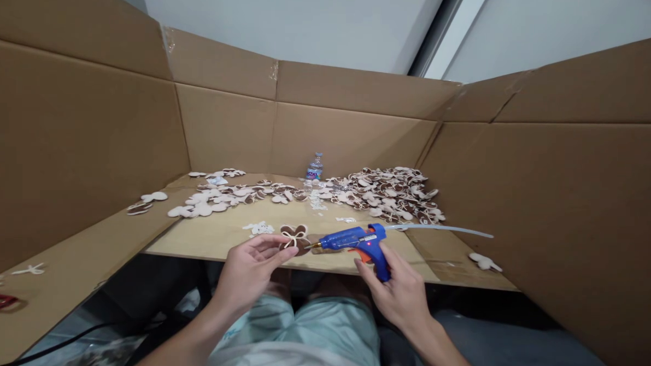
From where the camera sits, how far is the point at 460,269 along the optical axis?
18.14 inches

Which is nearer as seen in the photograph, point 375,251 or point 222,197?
point 375,251

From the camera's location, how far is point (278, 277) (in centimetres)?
44.1

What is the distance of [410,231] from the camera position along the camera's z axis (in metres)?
0.582

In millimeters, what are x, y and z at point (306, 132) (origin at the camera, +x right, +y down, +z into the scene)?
(-89, -314, 794)

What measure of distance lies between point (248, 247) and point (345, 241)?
0.452 ft

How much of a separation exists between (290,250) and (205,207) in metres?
0.386

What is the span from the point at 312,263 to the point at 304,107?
2.533ft

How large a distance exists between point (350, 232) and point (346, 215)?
0.348 metres

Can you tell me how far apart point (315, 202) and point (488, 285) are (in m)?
0.509

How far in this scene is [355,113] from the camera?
0.790 metres

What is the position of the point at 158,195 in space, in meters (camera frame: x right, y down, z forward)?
(-0.521, 0.051, 0.473)

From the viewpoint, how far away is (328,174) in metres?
0.893

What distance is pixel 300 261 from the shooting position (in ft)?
1.225

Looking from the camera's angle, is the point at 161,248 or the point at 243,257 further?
the point at 161,248

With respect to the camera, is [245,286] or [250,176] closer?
[245,286]

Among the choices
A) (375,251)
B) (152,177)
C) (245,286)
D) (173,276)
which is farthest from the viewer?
(173,276)

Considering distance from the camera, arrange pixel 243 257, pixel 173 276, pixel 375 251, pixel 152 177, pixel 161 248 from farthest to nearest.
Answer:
pixel 173 276, pixel 152 177, pixel 161 248, pixel 375 251, pixel 243 257

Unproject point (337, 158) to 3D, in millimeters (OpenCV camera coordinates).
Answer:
(53, -159, 867)

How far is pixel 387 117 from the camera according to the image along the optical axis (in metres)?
0.804

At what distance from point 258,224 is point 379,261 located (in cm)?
33.5

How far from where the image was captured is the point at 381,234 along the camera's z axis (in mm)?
273

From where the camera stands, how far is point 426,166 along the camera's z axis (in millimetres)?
852
